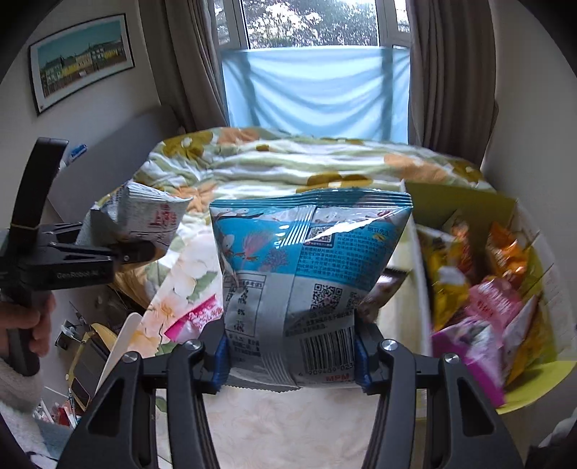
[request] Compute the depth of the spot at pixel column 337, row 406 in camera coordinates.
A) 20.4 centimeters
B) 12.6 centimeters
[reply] A
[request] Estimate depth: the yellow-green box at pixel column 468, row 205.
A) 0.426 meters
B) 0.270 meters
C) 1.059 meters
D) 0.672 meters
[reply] B
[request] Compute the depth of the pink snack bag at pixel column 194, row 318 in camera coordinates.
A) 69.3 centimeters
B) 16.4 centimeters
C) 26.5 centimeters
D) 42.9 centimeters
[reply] C
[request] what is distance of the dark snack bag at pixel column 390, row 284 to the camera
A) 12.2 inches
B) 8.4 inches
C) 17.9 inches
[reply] B
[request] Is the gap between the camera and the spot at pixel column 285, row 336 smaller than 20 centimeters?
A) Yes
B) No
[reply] A
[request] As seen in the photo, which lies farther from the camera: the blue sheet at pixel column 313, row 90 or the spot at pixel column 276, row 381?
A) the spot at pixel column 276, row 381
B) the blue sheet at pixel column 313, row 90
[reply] B
